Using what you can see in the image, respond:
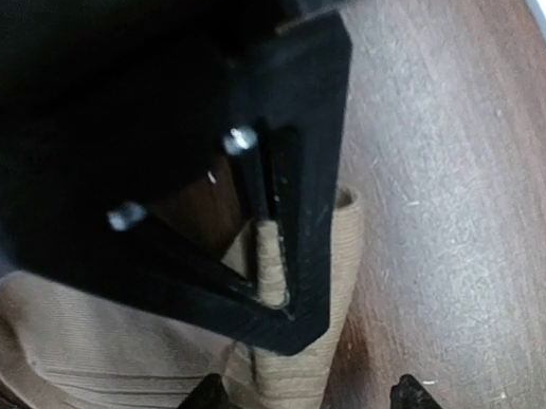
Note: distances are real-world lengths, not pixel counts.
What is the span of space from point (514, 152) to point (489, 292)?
0.05 metres

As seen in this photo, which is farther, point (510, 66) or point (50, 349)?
point (50, 349)

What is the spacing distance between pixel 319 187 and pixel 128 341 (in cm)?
10.2

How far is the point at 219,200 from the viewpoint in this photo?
0.12 meters

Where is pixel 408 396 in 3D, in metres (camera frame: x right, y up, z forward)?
(0.032, -0.047, 0.074)

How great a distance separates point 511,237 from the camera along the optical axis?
0.10m

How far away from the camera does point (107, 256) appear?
49 mm

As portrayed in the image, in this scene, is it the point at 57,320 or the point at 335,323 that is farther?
the point at 57,320

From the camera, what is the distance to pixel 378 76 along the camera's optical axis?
0.11 metres

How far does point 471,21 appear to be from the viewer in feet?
0.34

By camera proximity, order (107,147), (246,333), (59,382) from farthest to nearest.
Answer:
(59,382) → (246,333) → (107,147)

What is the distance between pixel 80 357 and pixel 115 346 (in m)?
0.02

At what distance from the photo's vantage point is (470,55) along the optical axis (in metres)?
0.10

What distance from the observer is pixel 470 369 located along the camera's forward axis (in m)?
0.10

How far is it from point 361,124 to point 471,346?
87mm

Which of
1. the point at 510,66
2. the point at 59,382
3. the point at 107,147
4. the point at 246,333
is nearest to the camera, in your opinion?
the point at 107,147

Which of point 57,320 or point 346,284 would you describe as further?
point 57,320

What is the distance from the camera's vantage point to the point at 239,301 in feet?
0.24

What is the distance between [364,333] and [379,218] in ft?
0.13

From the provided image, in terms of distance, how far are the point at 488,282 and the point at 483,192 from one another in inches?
1.23

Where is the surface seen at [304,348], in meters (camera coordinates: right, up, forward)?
(0.008, -0.040, 0.093)

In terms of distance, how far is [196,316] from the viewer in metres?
0.07

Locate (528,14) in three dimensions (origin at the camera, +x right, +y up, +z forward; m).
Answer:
(0.097, 0.075, 0.100)
